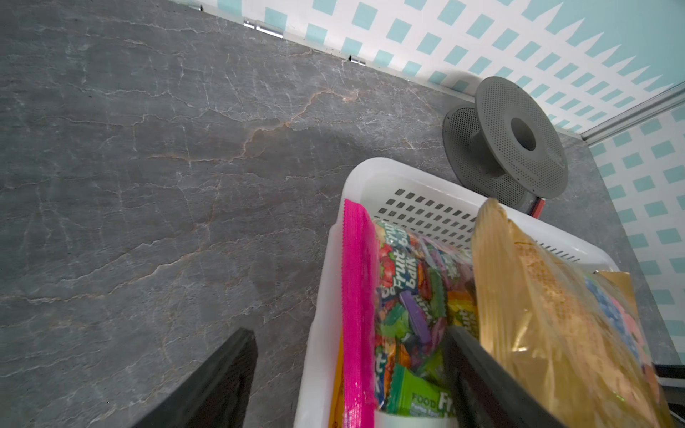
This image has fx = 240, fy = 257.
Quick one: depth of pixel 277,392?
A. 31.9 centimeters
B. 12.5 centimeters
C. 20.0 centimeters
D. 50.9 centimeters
C.
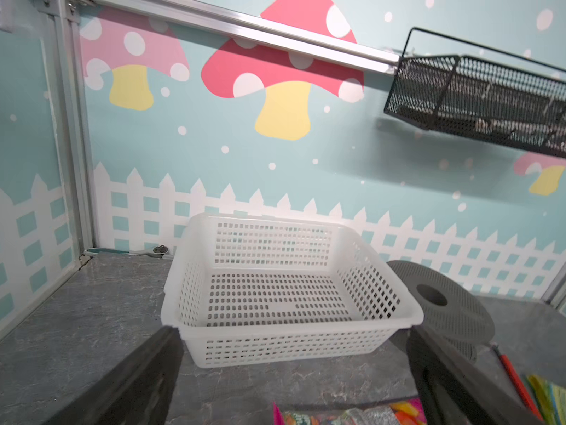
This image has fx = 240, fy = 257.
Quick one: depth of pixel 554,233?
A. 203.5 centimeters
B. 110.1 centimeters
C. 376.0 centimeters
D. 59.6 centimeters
D.
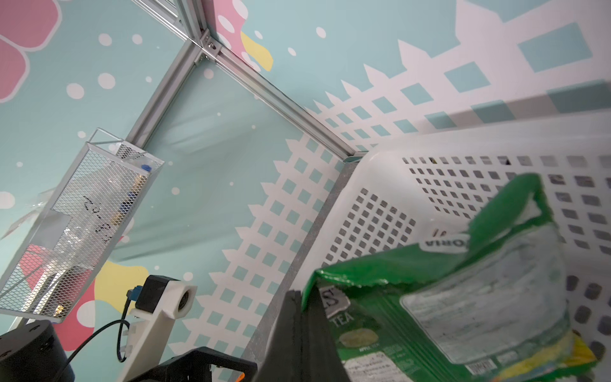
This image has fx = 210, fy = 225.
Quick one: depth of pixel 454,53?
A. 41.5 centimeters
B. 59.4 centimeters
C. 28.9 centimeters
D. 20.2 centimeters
D.
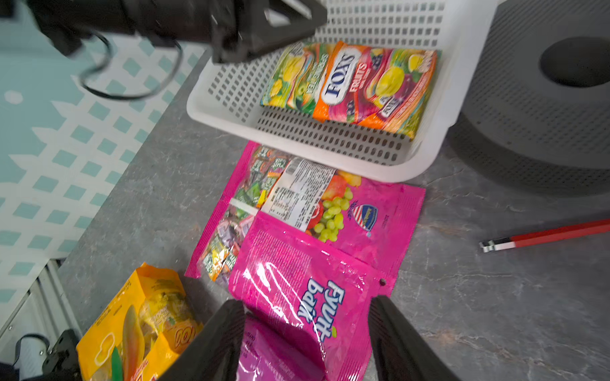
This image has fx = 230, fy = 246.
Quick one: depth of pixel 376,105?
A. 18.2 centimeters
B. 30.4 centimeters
B.
